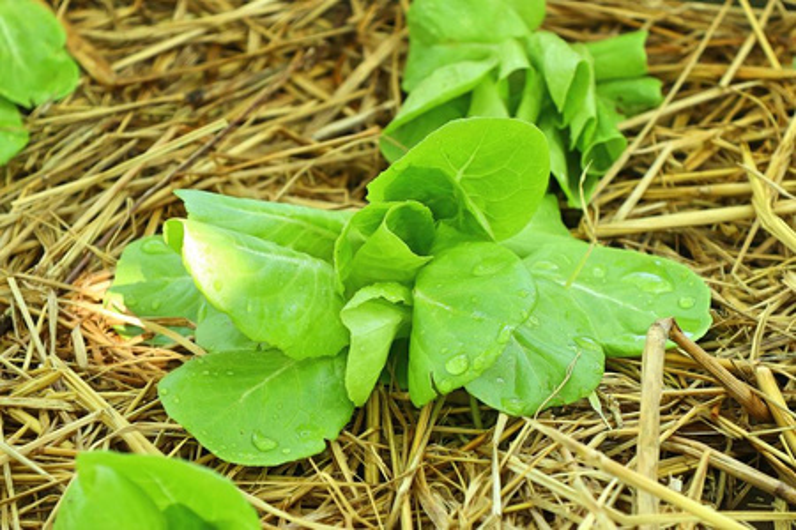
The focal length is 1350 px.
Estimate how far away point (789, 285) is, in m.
0.60
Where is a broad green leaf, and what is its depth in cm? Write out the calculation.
Pixel: (259, 405)
Edge pixels: (161, 400), (352, 408)
Apparent size = √((352 - 161)² + (408 - 400)²) = 191 px
Physical size ≈ 7.7 cm
Depth = focal length × physical size / apparent size = 1350 × 7.7 / 191 = 54.4 cm
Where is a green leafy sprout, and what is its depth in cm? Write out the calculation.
Pixel: (393, 299)
Edge pixels: (112, 304), (685, 267)
Apparent size = √((685 - 112)² + (304 - 267)²) = 574 px
Physical size ≈ 23.4 cm
Depth = focal length × physical size / apparent size = 1350 × 23.4 / 574 = 55.0 cm
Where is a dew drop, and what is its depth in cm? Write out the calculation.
Pixel: (648, 283)
Edge pixels: (625, 276), (673, 288)
Apparent size = √((673 - 625)² + (288 - 276)²) = 49 px
Physical size ≈ 2.1 cm
Depth = focal length × physical size / apparent size = 1350 × 2.1 / 49 = 57.9 cm
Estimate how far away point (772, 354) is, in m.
0.57
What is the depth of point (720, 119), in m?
0.73
